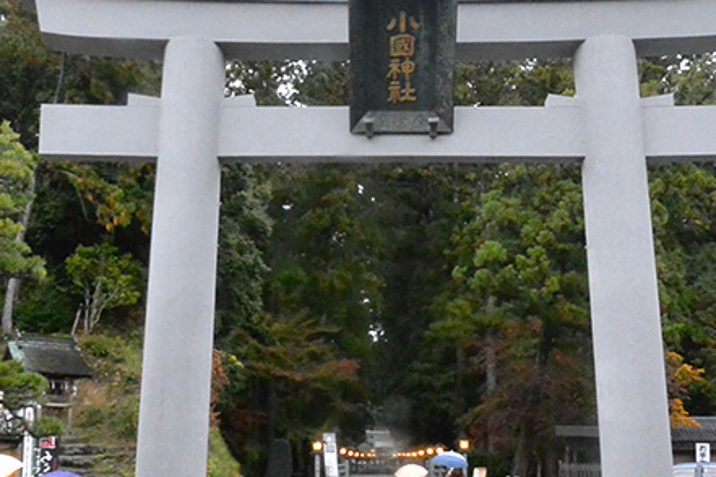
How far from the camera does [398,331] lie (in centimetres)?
5010

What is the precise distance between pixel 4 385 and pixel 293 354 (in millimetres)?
28559

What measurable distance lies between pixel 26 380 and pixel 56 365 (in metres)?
11.4

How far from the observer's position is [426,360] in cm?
4634

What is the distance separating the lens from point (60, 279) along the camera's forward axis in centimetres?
3125

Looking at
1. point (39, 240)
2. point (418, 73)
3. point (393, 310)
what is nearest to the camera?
point (418, 73)

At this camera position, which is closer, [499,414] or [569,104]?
[569,104]

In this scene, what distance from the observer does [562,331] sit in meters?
34.4

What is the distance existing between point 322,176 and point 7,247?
32415 millimetres

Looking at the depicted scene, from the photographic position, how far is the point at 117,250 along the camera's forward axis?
30.4 meters

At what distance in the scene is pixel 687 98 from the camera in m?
34.3

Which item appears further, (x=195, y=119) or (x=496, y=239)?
(x=496, y=239)

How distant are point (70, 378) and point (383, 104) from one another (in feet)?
43.1

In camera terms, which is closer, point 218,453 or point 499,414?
point 218,453

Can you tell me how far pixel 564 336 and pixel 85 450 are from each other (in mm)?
19040

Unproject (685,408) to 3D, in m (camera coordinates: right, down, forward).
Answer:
(14.52, 7.51, 39.80)

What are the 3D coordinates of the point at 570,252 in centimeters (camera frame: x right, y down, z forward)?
(740, 48, 3166)

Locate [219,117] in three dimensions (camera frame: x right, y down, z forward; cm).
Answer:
(-170, -150, 1155)

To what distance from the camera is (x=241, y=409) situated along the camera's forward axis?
3992 centimetres

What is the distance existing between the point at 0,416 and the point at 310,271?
30866 mm

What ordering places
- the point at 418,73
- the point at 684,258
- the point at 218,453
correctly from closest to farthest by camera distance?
the point at 418,73 → the point at 218,453 → the point at 684,258

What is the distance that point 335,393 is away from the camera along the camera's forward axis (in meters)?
41.5

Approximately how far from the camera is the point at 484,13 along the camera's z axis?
1152cm
